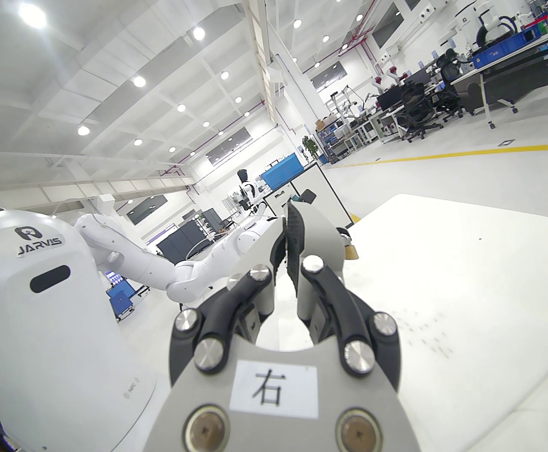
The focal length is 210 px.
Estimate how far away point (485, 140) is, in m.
2.211
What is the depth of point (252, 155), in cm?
675.7
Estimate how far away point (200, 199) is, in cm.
668.5
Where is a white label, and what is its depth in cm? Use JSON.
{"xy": [288, 382], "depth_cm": 5.6}
